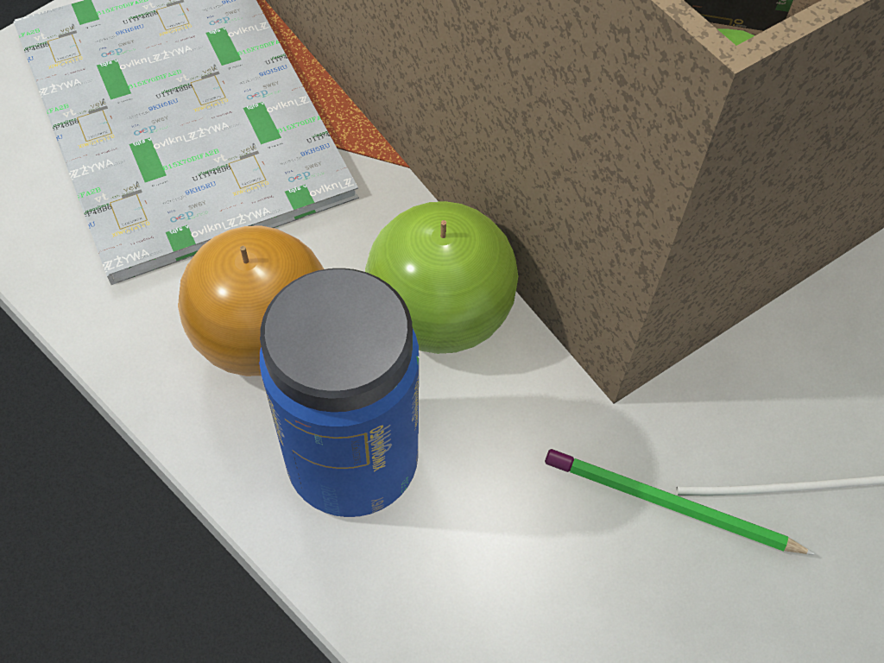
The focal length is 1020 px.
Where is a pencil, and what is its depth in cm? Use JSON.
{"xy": [673, 502], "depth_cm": 46.5}
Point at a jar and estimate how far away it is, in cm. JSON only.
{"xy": [343, 389], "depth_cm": 36.5}
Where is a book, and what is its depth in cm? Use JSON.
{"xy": [179, 124], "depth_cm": 57.2}
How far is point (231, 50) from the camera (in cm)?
60.3
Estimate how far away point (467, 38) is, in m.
0.441
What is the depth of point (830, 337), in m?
0.521
